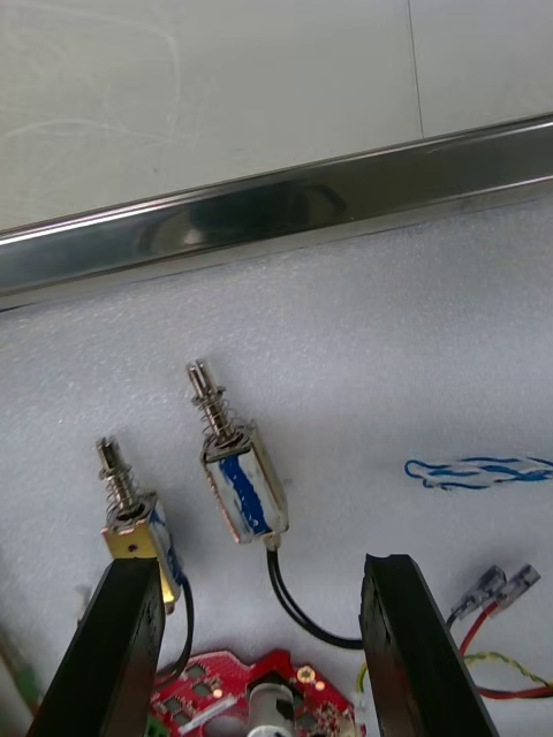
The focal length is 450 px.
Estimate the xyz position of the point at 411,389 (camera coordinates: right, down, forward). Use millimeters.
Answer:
(43, 9, 132)

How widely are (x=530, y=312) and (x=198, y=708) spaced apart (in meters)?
0.18

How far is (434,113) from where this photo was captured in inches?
4.38

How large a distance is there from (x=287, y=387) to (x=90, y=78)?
91 millimetres

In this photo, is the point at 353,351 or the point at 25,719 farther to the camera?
the point at 25,719

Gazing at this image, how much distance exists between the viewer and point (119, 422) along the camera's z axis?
0.13 metres

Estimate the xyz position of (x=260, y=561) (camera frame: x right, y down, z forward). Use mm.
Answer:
(-2, 68, 150)

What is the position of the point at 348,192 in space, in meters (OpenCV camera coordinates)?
(0.016, -0.032, 0.088)

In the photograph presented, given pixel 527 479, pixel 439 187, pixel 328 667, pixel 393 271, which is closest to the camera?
pixel 439 187

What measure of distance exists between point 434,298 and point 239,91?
2.86 inches

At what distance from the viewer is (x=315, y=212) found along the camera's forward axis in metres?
0.09

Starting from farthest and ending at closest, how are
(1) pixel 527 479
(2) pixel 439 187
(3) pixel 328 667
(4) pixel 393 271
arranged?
1. (3) pixel 328 667
2. (1) pixel 527 479
3. (4) pixel 393 271
4. (2) pixel 439 187

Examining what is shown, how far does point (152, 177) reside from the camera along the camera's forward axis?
112mm

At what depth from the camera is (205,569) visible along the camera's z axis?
0.491ft

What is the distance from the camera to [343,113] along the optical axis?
0.360ft

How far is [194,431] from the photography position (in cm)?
13.3

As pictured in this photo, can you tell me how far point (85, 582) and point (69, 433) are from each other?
2.19 inches

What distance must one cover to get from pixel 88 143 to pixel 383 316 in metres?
0.09

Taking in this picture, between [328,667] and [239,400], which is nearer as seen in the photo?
[239,400]

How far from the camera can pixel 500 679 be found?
17.4cm

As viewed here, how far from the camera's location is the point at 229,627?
0.521ft

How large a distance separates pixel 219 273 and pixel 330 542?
0.309 ft
